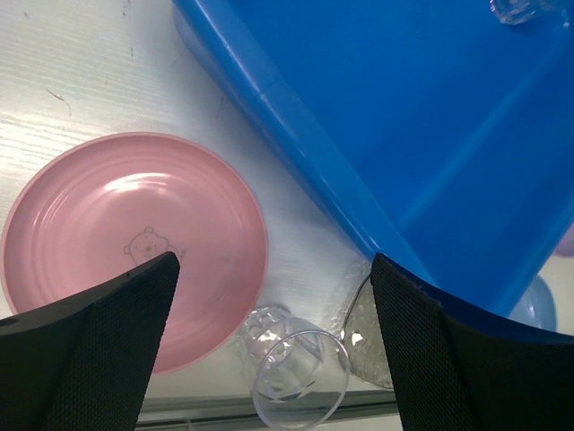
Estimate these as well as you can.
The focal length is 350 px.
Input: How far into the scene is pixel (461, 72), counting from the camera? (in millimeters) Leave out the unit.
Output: 411
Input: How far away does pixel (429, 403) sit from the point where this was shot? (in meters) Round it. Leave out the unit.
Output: 0.09
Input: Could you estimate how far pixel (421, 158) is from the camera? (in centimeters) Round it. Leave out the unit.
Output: 40
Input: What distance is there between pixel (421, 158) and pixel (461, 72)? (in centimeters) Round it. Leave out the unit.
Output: 12
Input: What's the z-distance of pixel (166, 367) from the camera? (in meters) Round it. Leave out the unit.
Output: 0.31
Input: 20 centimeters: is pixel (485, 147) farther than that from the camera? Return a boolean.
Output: True
